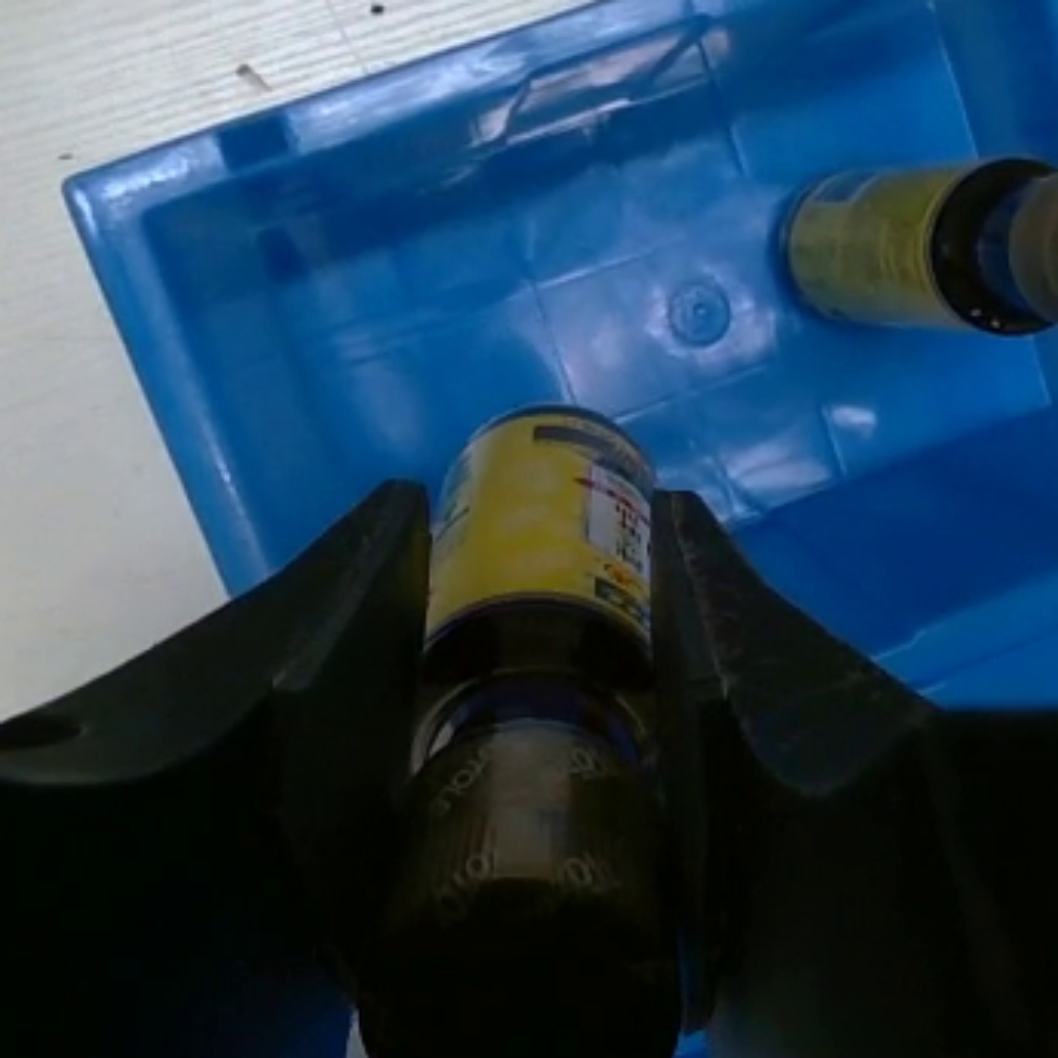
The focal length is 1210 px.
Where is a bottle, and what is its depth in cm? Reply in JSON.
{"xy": [1010, 246], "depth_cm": 22.2}
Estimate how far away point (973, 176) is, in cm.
24.4
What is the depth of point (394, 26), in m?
0.331
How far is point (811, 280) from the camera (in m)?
0.317
